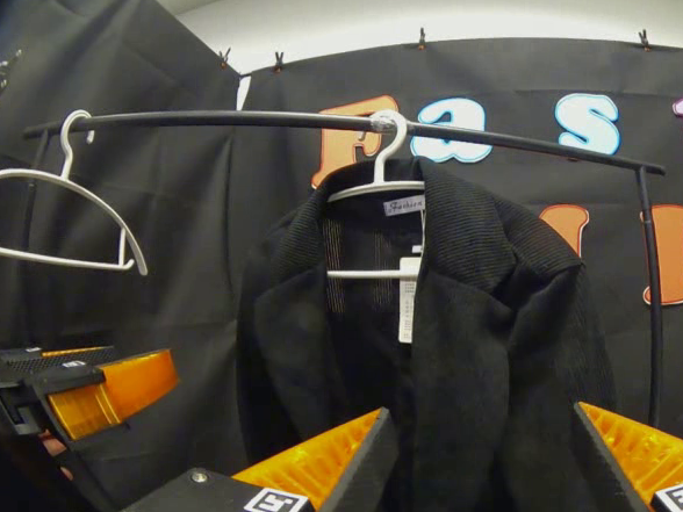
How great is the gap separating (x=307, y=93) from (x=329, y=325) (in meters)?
1.132

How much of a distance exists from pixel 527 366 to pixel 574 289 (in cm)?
8.5

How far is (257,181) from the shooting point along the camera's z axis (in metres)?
1.253

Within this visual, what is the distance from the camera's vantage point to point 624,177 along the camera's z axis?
0.791 m

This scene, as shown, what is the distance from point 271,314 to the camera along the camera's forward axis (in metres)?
0.386

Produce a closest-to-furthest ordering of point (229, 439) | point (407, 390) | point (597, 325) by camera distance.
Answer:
1. point (597, 325)
2. point (407, 390)
3. point (229, 439)

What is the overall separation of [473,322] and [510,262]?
0.067 m

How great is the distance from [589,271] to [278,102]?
49.21 inches

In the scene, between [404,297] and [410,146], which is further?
[410,146]

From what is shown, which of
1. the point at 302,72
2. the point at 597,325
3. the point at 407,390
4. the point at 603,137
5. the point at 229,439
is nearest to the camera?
the point at 597,325

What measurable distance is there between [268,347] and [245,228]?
3.035ft

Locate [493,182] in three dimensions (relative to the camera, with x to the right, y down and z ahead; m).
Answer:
(0.421, -0.238, 0.966)

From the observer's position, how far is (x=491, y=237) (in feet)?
0.982

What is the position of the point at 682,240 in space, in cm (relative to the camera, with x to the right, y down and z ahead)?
(92.2, -3.7, 70.3)

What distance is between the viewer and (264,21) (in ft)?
6.432

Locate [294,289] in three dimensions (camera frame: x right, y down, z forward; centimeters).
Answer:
(-5.0, 3.9, 38.5)

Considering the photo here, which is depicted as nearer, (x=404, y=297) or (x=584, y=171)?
(x=404, y=297)

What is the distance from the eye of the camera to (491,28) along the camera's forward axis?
3.443 feet

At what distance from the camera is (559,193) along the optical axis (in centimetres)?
87.7

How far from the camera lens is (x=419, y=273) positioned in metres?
0.322

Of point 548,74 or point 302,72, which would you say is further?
point 302,72

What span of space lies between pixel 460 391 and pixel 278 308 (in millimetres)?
204

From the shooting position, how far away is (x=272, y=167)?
1253 millimetres
